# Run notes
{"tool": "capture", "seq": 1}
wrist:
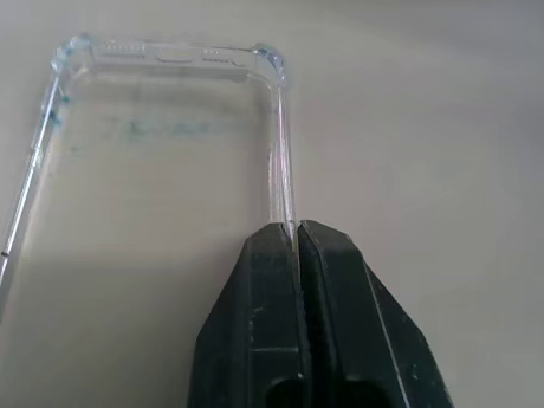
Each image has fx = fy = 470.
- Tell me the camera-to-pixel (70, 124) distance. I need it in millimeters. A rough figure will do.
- 115 millimetres
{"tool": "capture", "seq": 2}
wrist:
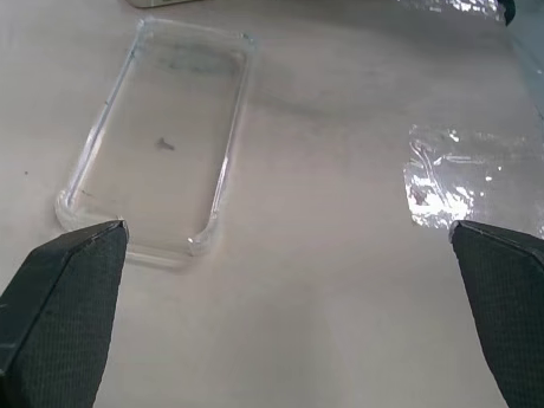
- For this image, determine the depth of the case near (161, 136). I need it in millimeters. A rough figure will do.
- 194 millimetres
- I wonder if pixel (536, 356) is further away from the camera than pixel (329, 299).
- no
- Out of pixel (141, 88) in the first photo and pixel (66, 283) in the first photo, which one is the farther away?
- pixel (141, 88) in the first photo
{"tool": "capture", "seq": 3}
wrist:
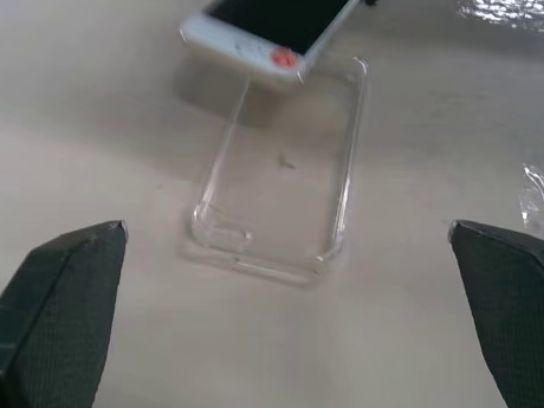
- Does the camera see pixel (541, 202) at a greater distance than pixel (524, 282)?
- yes
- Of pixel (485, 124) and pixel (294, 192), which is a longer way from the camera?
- pixel (485, 124)
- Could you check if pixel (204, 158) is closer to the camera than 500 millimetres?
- yes
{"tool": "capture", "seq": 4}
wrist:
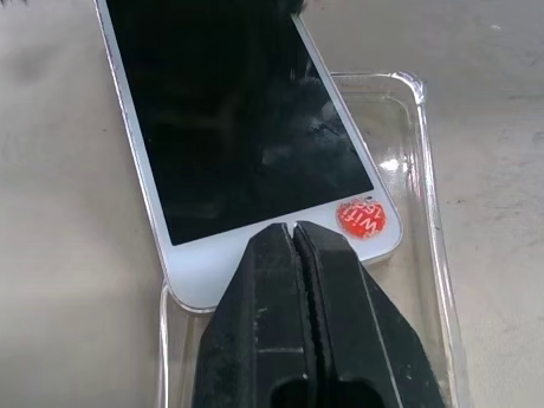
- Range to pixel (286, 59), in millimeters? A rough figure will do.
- 135 millimetres
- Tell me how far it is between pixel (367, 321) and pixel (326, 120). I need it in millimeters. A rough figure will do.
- 76 millimetres
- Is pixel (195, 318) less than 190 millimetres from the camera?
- yes
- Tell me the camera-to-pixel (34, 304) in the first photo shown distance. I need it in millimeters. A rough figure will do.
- 92 millimetres
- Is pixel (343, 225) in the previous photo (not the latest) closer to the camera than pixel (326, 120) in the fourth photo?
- no
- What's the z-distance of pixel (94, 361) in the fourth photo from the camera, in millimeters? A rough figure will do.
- 104 millimetres
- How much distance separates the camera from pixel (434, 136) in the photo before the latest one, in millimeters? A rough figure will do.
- 220 millimetres
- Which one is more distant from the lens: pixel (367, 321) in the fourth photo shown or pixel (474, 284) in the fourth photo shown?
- pixel (474, 284) in the fourth photo shown
